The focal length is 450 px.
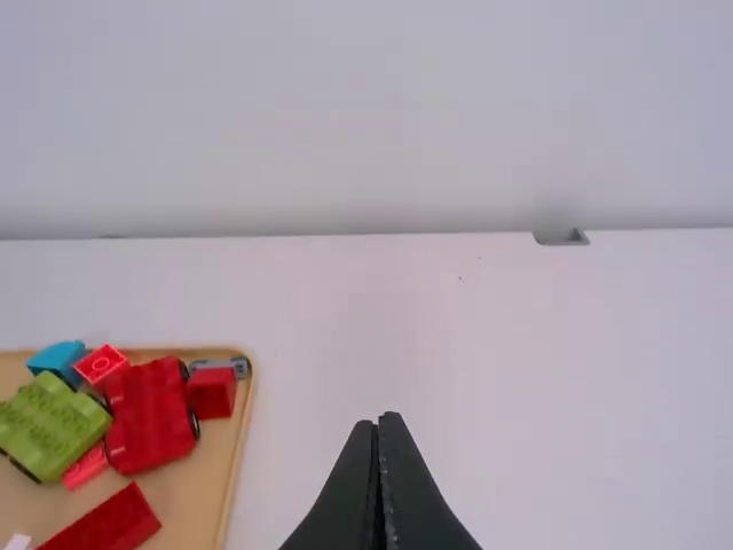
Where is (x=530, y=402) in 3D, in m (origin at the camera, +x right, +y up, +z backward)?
(0.131, -0.105, -0.379)

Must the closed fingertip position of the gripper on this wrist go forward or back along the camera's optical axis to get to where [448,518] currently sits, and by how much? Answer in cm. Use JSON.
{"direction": "back", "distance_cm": 3.8}

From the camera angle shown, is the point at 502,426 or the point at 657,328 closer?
the point at 502,426

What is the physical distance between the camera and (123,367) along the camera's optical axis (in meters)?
0.376

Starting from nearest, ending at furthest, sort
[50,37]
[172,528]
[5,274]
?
[172,528] < [50,37] < [5,274]

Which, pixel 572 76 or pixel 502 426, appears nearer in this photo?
pixel 502 426

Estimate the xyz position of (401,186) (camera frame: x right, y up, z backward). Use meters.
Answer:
(0.031, 0.115, -0.553)

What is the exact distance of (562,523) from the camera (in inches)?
12.06

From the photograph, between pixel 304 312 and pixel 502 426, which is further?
pixel 304 312

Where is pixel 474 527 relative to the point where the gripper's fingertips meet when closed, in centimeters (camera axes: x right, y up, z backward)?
(6.7, -13.6, -20.9)

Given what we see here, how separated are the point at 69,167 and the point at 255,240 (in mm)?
232

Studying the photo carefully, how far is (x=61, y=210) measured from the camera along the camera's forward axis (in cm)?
56.0

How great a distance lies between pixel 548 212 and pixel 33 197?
65.0 cm

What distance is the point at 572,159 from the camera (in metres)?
0.537

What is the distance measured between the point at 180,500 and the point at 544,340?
338mm

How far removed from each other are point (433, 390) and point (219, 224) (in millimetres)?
361

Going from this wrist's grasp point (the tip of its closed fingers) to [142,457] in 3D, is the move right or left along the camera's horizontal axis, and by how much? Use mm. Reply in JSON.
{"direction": "left", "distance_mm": 167}

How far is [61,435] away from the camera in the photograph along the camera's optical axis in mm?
318

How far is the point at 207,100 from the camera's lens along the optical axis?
1.576 ft

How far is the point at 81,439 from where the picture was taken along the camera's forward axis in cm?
31.6

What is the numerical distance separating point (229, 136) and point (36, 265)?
0.271 meters

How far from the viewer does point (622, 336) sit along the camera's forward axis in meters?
0.436

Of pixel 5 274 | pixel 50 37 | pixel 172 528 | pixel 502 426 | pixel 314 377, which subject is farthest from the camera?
pixel 5 274

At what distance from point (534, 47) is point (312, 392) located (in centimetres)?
40.4

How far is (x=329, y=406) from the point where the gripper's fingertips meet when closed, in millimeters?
293

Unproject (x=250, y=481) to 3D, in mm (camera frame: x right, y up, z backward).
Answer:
(-93, -149, -327)

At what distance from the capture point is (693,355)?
0.418 m
